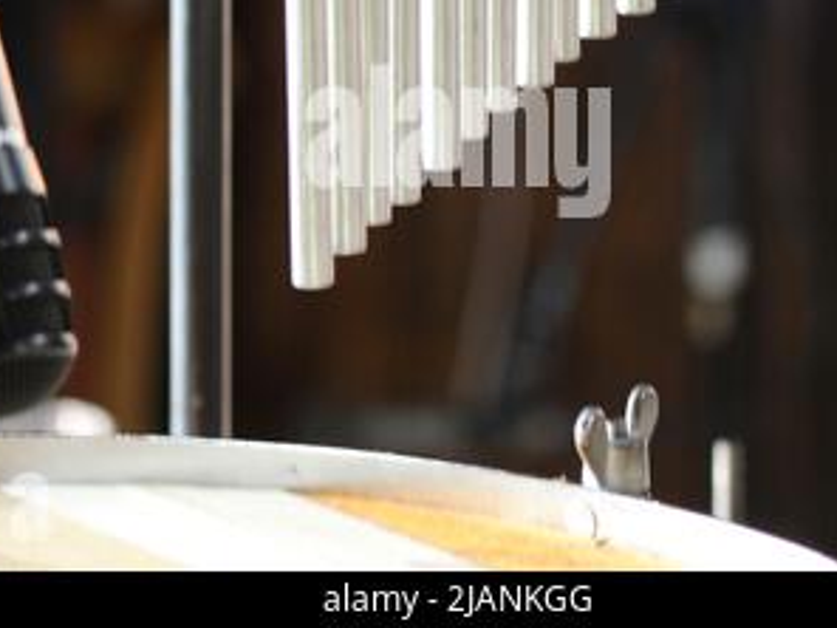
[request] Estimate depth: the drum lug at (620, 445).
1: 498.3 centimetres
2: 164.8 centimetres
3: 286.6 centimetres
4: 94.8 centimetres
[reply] 4: 94.8 centimetres
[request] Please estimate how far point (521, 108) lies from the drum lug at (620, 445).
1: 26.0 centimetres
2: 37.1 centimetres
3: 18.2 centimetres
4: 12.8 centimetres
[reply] 4: 12.8 centimetres
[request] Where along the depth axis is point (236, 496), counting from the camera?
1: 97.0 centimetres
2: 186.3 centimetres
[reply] 1: 97.0 centimetres
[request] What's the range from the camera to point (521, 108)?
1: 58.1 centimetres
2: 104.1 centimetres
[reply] 2: 104.1 centimetres
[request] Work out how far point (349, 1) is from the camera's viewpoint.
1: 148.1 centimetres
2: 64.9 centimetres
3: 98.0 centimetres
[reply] 3: 98.0 centimetres
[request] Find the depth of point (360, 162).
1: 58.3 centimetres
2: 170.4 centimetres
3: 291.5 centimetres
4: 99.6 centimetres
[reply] 4: 99.6 centimetres
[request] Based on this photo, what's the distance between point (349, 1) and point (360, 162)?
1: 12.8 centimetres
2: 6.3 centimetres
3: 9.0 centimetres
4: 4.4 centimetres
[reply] 4: 4.4 centimetres
